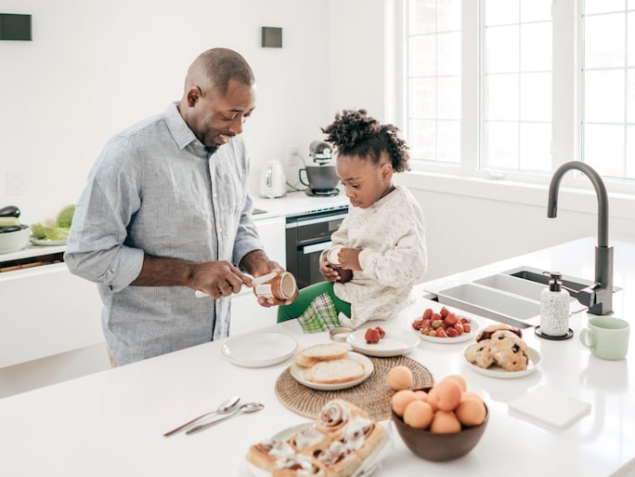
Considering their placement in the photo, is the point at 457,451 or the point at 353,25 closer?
the point at 457,451

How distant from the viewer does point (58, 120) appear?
332 centimetres

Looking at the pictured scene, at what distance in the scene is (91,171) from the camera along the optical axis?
1.80 meters

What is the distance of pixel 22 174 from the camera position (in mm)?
3236

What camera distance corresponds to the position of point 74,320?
9.68 feet

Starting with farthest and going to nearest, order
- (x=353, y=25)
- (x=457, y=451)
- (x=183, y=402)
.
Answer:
(x=353, y=25), (x=183, y=402), (x=457, y=451)

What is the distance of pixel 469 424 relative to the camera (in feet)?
3.58

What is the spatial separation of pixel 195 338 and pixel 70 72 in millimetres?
1999

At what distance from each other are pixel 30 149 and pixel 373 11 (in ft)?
7.02

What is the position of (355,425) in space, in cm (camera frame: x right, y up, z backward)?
(6, -32, -110)

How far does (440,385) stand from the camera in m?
1.13

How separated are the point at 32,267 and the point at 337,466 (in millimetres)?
2237

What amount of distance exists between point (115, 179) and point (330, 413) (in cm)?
97

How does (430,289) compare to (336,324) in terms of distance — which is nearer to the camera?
(336,324)

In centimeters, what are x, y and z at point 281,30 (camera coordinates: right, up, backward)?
(-23, 134, -417)

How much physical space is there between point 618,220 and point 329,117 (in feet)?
7.24

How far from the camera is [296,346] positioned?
1.65 m

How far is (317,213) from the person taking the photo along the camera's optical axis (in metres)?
3.82

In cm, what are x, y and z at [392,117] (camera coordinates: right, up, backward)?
(47, 76, -405)

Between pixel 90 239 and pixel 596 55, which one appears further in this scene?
pixel 596 55

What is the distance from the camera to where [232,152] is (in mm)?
2087

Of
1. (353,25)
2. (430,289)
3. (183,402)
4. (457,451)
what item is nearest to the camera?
(457,451)

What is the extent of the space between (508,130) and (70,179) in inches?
90.9
